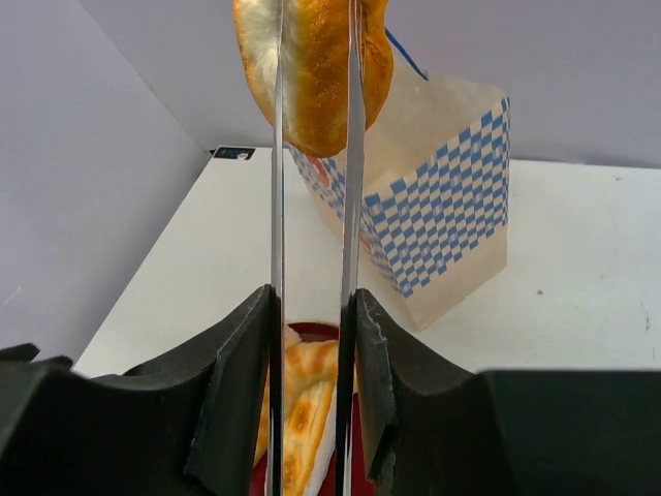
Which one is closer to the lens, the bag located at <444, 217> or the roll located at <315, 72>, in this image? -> The roll
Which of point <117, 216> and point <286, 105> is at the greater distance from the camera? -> Point <117, 216>
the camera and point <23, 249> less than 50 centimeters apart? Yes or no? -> No
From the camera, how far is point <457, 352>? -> 50.9 centimeters
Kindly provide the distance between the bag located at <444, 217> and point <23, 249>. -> 68.4 centimeters
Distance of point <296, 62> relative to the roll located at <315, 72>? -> 0.9 centimeters
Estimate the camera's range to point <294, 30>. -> 16.2 centimeters
